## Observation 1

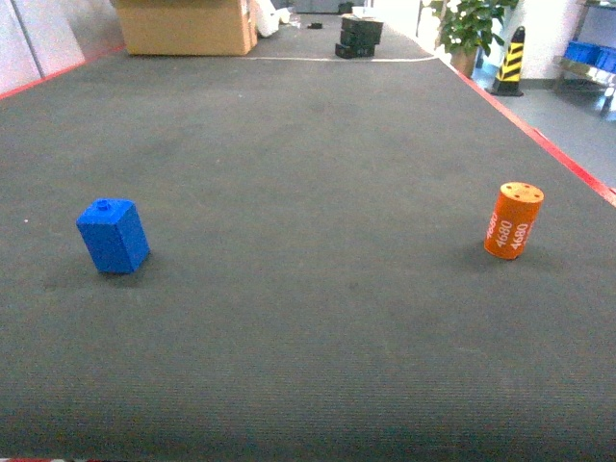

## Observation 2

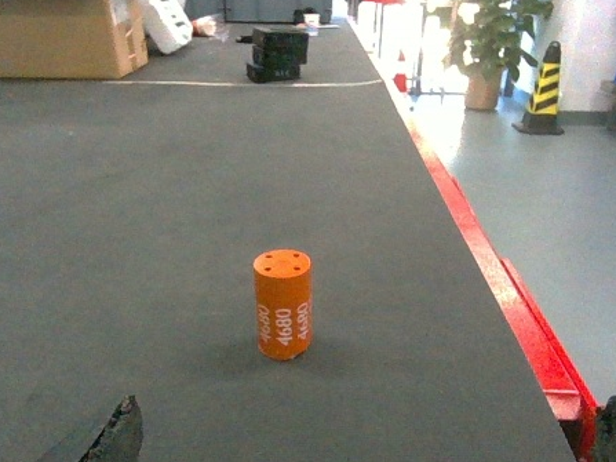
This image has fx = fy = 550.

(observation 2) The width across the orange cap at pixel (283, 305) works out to 4.3 cm.
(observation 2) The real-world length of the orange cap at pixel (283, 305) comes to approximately 8.9 cm.
